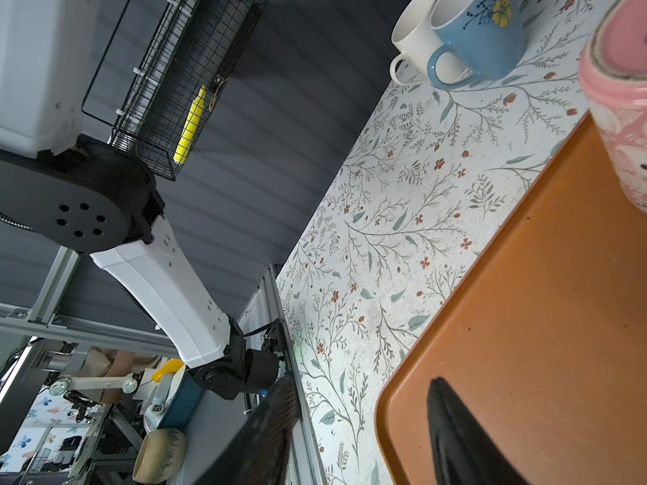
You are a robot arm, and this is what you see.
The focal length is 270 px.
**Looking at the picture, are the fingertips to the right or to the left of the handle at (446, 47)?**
left

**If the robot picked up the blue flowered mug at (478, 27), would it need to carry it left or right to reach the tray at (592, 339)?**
right

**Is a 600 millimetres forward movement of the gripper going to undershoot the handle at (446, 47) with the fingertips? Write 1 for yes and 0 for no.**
0

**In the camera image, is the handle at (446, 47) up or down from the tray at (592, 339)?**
up

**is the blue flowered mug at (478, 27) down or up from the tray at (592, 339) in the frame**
up

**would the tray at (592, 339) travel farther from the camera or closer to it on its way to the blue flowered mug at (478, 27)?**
farther

